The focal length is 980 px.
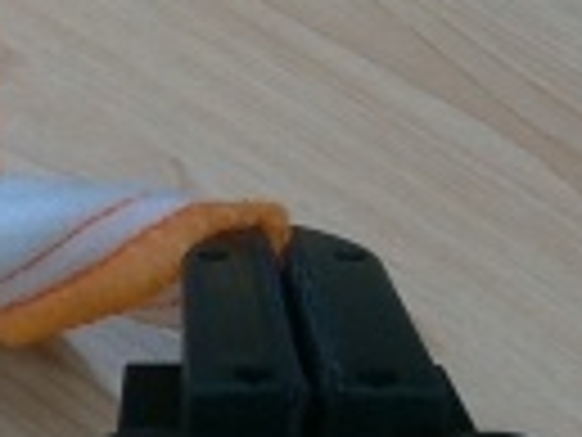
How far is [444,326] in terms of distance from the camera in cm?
17.4

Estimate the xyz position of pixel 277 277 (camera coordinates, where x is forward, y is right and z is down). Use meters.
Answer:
(0.103, -0.002, 0.006)

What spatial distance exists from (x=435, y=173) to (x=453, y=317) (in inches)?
1.22

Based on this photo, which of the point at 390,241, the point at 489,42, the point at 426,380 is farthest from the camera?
the point at 489,42

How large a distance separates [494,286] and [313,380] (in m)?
0.104

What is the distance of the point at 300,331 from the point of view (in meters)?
0.093

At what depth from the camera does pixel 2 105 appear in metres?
0.177

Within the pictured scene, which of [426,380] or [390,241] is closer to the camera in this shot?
[426,380]

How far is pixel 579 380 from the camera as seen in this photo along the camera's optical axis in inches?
6.90

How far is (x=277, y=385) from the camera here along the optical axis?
80mm

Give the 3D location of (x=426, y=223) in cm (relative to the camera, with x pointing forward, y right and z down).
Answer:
(18.6, 2.4, 0.1)

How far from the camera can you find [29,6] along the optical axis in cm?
19.2

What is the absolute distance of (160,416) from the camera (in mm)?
89

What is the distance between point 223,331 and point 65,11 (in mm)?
124

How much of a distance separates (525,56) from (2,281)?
0.134 metres

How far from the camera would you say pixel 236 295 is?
95 millimetres

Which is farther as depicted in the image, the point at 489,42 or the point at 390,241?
the point at 489,42

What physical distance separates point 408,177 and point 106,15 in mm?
68

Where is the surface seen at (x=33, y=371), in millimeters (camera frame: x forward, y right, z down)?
(151, -41, 24)

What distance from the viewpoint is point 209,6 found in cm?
20.3

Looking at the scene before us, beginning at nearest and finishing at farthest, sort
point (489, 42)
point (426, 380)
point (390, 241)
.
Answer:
point (426, 380) < point (390, 241) < point (489, 42)
